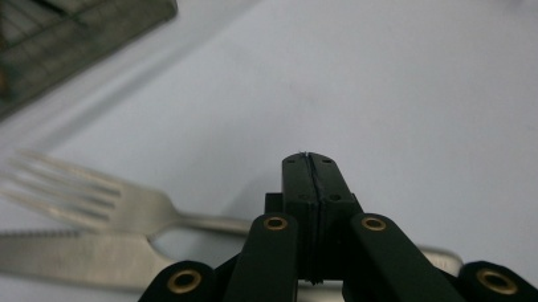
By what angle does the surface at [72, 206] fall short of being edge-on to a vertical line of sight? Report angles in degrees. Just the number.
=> 89
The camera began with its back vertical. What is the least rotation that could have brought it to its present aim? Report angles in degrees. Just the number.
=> 59
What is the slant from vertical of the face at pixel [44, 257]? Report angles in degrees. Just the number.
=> 86
